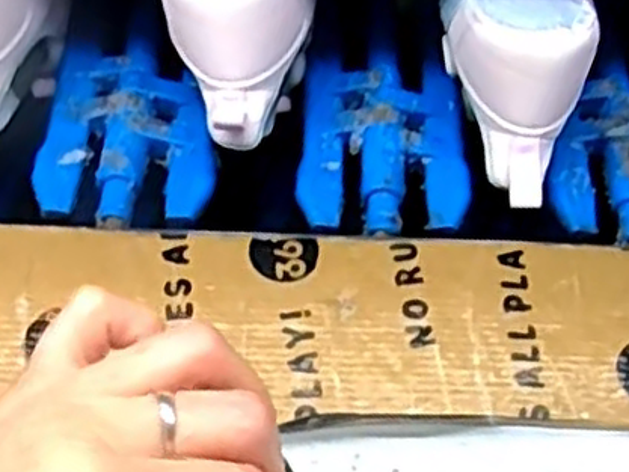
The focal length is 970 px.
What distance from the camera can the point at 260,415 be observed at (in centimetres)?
25.3

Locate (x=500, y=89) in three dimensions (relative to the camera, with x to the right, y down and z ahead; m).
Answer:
(0.093, -0.073, 0.481)

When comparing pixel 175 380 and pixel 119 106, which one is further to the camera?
pixel 119 106

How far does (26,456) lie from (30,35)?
1.118ft

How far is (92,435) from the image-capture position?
0.235 m

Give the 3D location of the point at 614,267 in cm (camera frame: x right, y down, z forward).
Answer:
(14.6, 1.5, 45.9)

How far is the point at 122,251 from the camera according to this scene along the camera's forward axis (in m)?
0.457

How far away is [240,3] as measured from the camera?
0.469 meters

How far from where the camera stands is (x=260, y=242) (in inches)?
18.19

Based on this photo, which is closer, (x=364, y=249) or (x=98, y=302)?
(x=98, y=302)

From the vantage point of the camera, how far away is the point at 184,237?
0.465m

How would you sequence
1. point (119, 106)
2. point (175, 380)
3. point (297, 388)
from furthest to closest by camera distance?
point (119, 106)
point (297, 388)
point (175, 380)

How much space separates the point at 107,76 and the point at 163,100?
36mm

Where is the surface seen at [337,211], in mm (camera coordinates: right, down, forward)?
(13, -13, 519)

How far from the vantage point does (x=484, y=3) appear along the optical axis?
478mm

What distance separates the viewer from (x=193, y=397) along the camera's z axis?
248mm

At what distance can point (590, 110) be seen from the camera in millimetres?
559

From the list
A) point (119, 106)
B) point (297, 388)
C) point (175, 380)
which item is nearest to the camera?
point (175, 380)

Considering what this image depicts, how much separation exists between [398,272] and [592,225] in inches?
5.06

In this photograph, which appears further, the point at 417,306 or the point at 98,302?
the point at 417,306

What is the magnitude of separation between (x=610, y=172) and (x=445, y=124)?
96mm

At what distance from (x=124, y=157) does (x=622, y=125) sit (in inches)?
10.91

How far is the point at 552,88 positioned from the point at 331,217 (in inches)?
5.24
